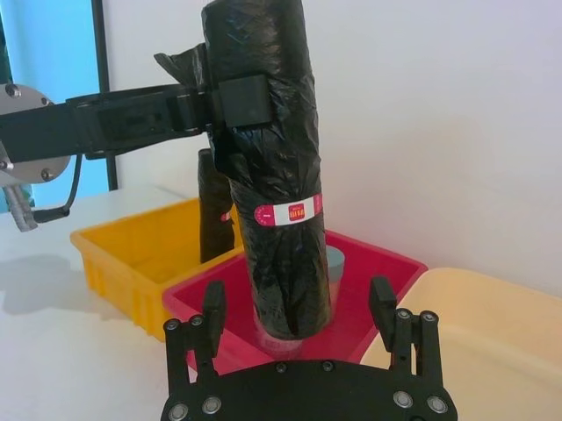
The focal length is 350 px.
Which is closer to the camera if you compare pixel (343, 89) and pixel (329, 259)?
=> Pixel (329, 259) is closer.
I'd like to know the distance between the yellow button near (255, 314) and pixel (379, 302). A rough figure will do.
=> I don't see the yellow button anywhere in the frame.
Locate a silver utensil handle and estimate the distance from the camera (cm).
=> This photo doesn't show any silver utensil handle.
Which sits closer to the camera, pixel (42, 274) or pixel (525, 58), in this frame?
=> Pixel (525, 58) is closer to the camera.
